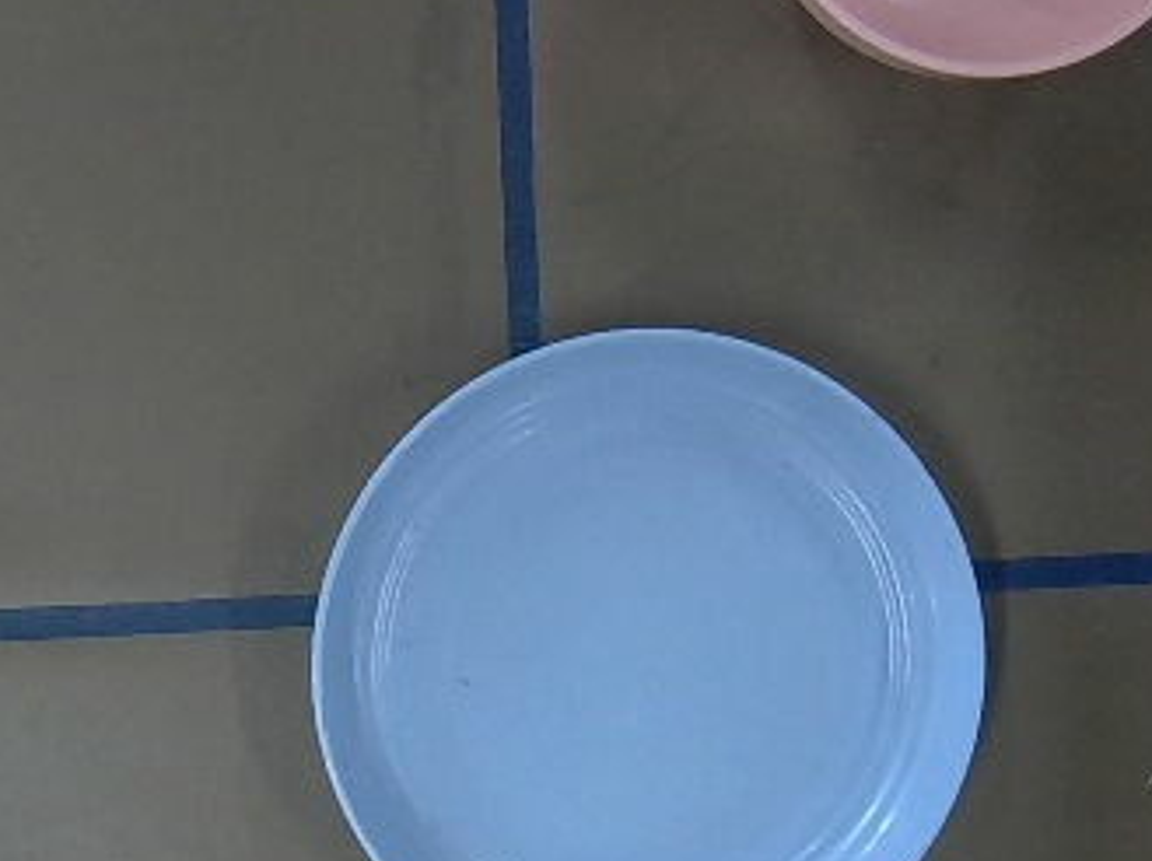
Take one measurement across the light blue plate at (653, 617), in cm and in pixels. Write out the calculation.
Physical size ≈ 20.0 cm
Opposite edges: (316, 665), (982, 665)
Size in pixels = 982 − 316 = 666 px
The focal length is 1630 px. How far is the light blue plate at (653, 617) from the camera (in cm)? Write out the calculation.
Distance = focal length × physical size / size in pixels = 1630 × 20.0 / 666 = 48.9 cm
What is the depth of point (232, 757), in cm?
50.5
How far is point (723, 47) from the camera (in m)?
0.49
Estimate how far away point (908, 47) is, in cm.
45.1
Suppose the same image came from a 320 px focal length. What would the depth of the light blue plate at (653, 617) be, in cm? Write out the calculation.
Distance = focal length × physical size / size in pixels = 320 × 20.0 / 666 = 9.6 cm
